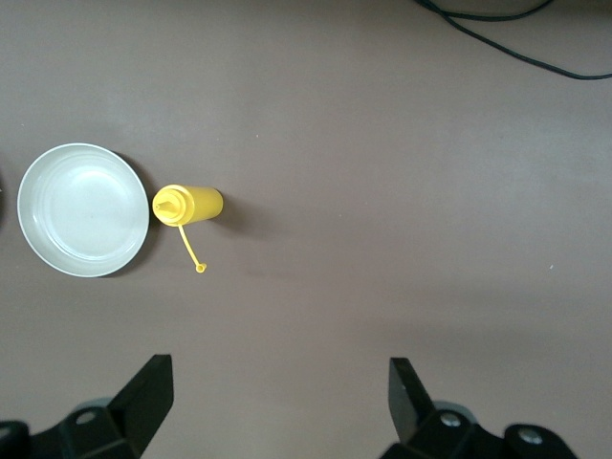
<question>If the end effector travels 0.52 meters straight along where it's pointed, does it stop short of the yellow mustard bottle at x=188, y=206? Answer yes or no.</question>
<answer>No.</answer>
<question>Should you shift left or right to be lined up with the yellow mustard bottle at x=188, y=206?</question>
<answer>Left.</answer>
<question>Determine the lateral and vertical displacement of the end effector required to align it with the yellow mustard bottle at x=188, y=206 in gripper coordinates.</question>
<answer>0.129 meters to the left, then 0.057 meters up.</answer>
